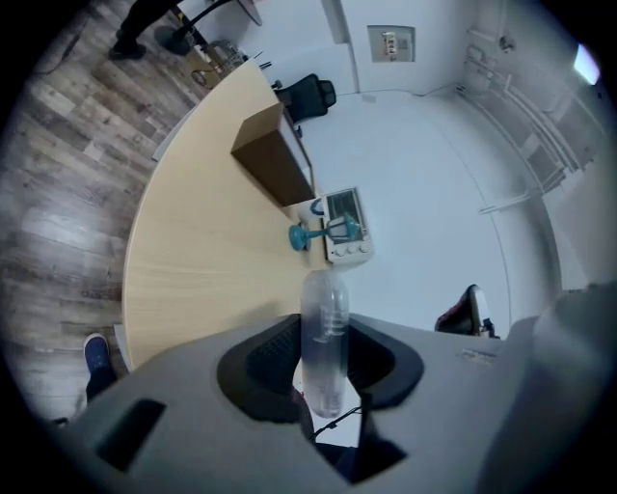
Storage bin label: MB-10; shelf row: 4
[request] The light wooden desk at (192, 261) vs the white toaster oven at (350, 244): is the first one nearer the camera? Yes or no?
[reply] Yes
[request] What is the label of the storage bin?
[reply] MB-10
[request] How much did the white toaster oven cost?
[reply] The photo can't show what the toaster oven cost.
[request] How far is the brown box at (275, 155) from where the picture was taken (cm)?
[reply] Somewhere near 23.5 cm.
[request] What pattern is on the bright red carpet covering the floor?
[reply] There is no red carpet; the floor is covered in greyish-brown wood-look planks.
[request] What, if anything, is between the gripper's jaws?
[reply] A clear, bottle-shaped plastic object is between the jaws.
